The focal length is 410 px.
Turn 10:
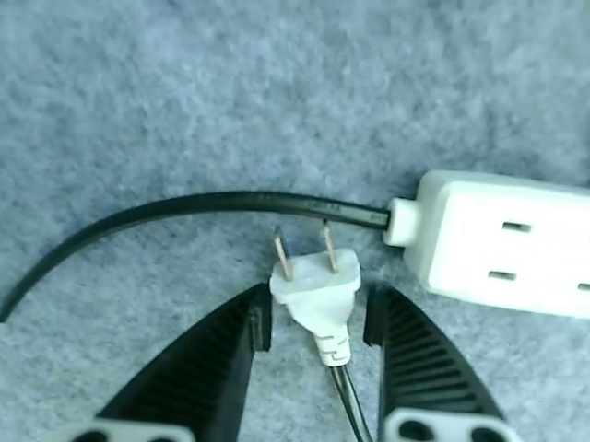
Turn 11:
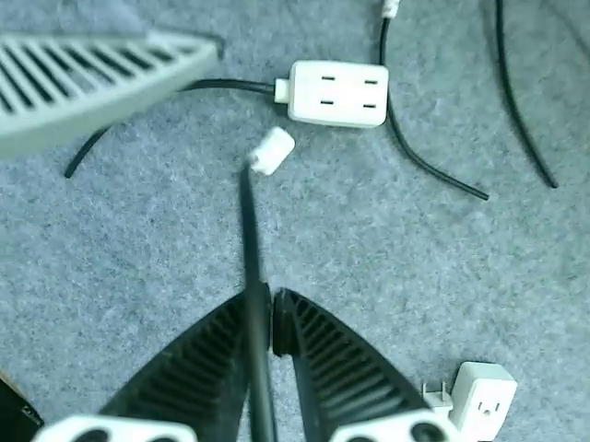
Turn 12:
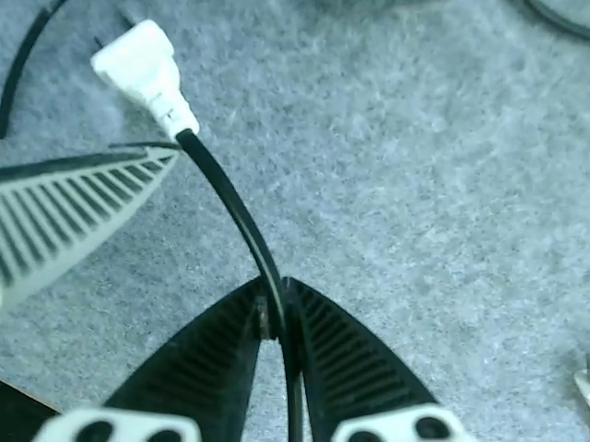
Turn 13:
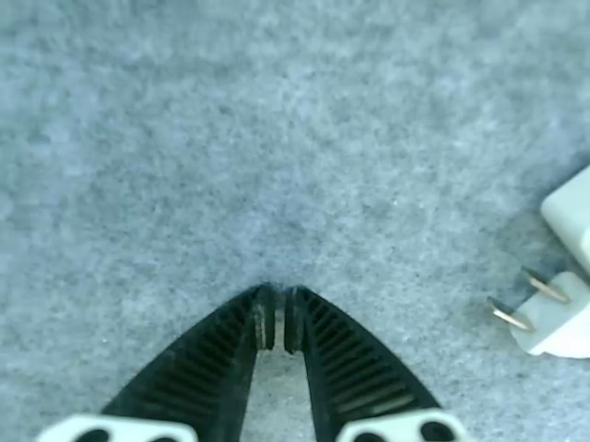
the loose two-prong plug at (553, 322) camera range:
11.3 cm
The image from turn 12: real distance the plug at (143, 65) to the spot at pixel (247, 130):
4.4 cm
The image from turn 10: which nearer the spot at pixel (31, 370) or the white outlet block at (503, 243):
The white outlet block at (503, 243)
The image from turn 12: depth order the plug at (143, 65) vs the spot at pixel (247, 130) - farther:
The spot at pixel (247, 130)
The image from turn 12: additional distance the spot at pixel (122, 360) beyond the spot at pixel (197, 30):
4.4 cm
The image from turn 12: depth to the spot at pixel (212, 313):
11.0 cm
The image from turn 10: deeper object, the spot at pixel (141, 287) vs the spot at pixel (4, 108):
The spot at pixel (141, 287)
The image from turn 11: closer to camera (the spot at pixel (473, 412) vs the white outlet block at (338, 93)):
The white outlet block at (338, 93)
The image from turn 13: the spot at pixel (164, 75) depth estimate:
9.6 cm
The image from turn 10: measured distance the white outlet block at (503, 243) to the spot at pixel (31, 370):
15.1 cm
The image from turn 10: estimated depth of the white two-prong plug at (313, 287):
10.6 cm
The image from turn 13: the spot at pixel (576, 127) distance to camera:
10.1 cm
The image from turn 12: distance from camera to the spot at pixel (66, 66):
15.0 cm
